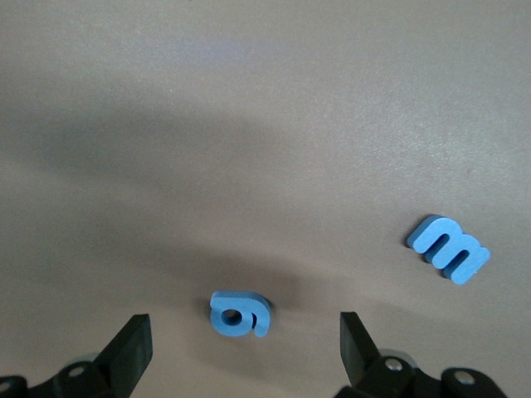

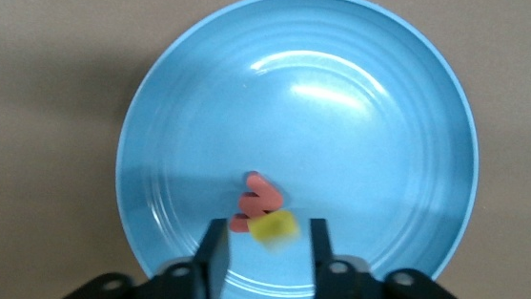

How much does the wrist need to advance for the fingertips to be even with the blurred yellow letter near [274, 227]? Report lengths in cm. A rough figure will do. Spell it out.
Five centimetres

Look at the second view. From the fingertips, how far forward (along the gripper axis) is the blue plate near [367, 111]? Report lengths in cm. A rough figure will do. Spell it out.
Six centimetres

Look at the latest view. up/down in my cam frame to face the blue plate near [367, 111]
Up

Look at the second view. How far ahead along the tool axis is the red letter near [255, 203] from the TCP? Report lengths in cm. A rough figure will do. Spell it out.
Five centimetres

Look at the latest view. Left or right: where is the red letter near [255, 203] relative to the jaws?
Left

